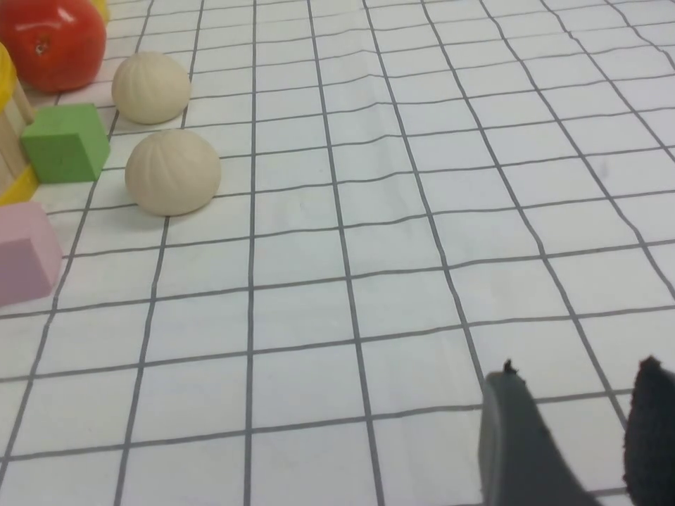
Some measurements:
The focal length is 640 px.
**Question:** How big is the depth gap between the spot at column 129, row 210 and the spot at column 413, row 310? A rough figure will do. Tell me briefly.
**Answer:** About 7cm further away.

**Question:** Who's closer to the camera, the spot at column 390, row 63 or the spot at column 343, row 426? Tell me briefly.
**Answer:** The spot at column 343, row 426, it seems.

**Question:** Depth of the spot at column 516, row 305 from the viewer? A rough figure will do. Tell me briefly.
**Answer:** Somewhere near 29cm.

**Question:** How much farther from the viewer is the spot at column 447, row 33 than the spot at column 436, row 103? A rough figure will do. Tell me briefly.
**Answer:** Estimated 8cm.

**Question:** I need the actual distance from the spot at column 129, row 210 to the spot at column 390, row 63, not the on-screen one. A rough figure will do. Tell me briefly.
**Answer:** Around 22cm, point to point.

